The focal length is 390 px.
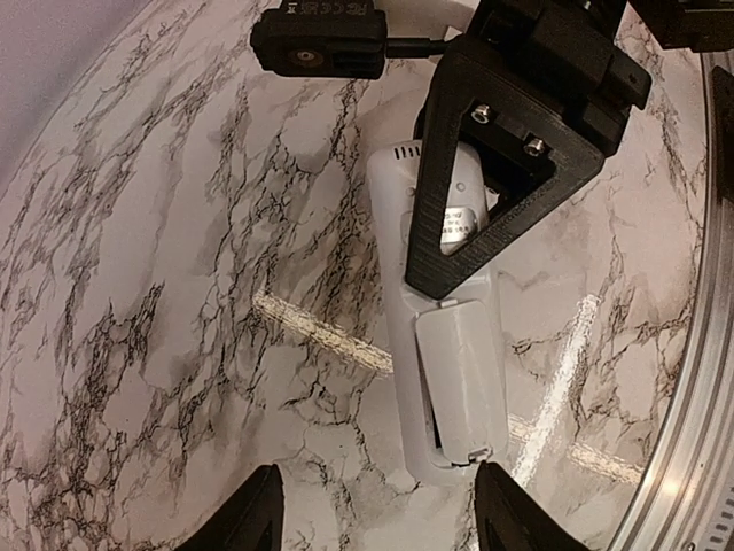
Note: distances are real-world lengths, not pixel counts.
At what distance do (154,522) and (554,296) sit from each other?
33.6cm

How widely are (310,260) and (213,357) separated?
0.096m

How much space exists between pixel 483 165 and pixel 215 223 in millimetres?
208

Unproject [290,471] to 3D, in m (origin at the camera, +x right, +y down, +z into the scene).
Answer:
(-0.054, 0.122, 0.228)

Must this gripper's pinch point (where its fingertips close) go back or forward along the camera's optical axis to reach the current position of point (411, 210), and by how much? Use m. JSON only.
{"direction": "forward", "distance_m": 0.043}

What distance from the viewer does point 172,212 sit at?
0.283 m

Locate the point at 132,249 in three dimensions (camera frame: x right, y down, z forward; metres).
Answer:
(-0.201, -0.028, 0.279)

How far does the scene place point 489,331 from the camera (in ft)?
0.453

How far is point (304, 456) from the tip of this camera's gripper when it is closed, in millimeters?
156

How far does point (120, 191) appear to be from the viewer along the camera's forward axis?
29.6 cm

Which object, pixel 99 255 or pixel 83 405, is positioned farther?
pixel 99 255

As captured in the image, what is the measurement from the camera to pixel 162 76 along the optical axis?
0.331m

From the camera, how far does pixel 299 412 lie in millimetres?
238

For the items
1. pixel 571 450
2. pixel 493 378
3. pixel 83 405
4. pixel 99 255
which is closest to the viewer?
pixel 493 378

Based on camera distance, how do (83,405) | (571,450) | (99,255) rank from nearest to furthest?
(571,450), (83,405), (99,255)

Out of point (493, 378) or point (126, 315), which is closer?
point (493, 378)

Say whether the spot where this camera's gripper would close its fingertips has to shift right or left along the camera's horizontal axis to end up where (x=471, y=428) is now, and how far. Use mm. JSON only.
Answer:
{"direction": "right", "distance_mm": 35}

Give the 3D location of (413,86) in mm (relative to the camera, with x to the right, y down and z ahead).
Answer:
(33, -165, 296)

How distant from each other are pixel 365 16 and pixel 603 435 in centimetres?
27.4

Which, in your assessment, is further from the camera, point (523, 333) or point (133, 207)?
point (133, 207)

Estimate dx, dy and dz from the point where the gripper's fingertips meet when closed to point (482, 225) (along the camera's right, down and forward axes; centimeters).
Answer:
(3.9, -7.4, 4.5)

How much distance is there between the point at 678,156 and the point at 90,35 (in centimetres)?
71.0

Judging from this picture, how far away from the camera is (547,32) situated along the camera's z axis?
9.3cm

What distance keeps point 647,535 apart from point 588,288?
19.3 cm

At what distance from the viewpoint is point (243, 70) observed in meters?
0.319

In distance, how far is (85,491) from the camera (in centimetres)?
22.9

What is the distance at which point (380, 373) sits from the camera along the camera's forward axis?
9.47 inches
